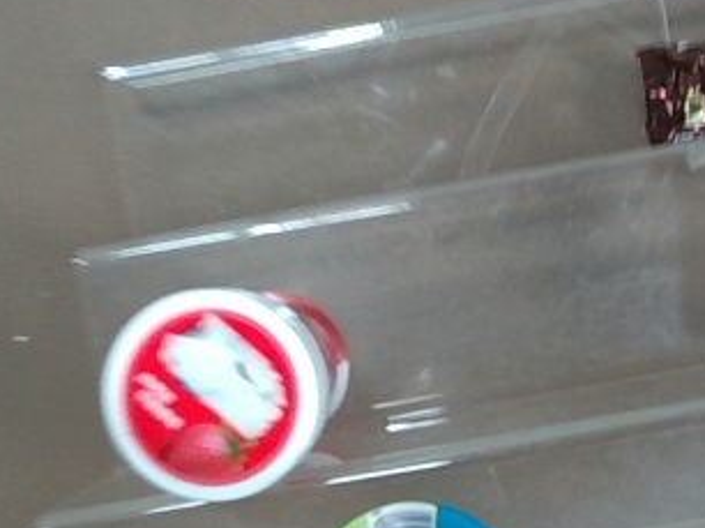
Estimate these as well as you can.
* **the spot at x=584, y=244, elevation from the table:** 3.1 inches.
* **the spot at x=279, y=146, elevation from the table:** 0.0 inches.
